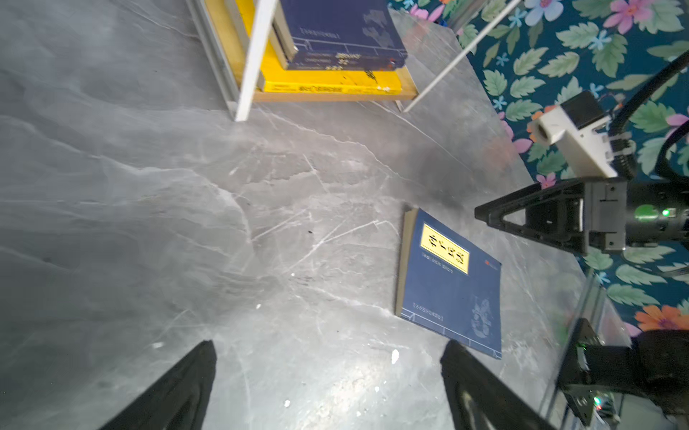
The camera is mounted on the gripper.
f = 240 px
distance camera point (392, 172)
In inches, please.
Depth: 13.7 in.
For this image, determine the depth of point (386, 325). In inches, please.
About 10.3 in.
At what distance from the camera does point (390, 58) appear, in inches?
Approximately 11.8 in.
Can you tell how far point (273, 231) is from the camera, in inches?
The depth is 9.1 in.
